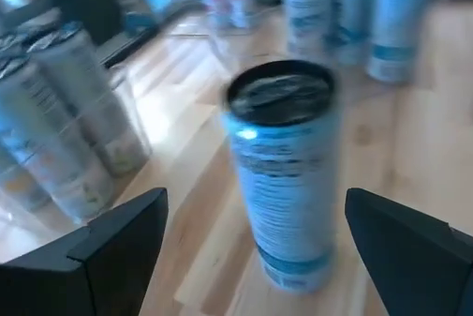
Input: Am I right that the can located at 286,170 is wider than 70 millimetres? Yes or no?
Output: no
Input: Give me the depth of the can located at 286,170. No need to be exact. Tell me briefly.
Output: The depth of the can located at 286,170 is 14 centimetres.
